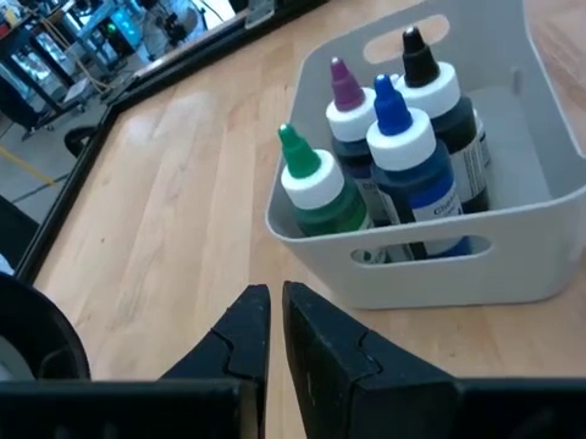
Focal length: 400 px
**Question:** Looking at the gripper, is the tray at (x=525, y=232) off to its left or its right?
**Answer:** Right

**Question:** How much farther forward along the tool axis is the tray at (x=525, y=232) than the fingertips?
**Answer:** About 1.7 in

